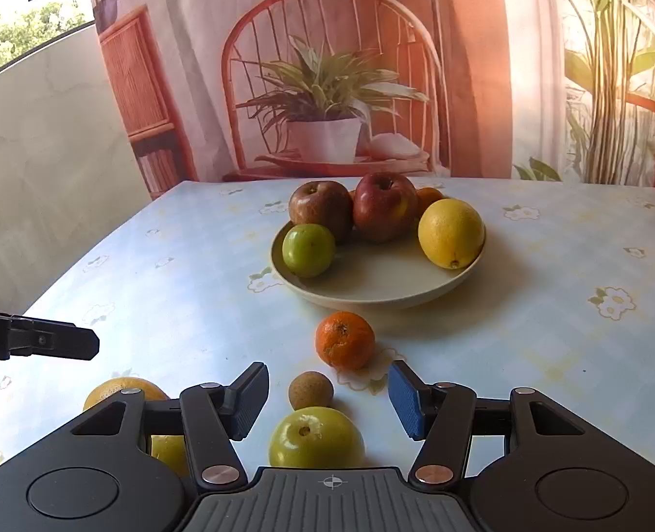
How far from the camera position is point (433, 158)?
581 mm

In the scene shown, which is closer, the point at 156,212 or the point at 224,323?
the point at 224,323

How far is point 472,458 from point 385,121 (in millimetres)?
534

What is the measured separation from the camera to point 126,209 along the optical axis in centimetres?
99.5

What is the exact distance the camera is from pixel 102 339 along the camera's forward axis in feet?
1.005

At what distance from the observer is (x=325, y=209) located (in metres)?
0.328

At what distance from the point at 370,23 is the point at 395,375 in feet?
1.804

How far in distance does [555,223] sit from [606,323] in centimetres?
15.4

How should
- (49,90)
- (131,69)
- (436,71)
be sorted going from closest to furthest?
(436,71), (131,69), (49,90)

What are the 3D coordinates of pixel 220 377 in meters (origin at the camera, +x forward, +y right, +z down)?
(0.247, -0.078, 0.080)

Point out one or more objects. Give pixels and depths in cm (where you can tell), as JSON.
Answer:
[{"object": "big yellow citrus", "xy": [119, 384]}, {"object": "green fruit", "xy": [308, 249], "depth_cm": 30.0}, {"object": "lemon", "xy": [451, 232], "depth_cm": 26.7}, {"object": "cream plate", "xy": [374, 288], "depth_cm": 29.2}, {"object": "small brown fruit", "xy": [311, 390], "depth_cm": 20.1}, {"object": "green apple", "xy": [316, 437], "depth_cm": 15.2}]

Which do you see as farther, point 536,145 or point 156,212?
point 156,212

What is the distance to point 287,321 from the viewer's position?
285 millimetres

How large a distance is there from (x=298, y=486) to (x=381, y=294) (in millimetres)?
238

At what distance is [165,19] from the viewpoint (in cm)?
55.1

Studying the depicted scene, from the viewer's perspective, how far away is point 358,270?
317 millimetres

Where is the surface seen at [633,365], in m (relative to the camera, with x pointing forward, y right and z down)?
(0.175, 0.209, 0.064)

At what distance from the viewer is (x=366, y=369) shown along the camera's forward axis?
0.759ft
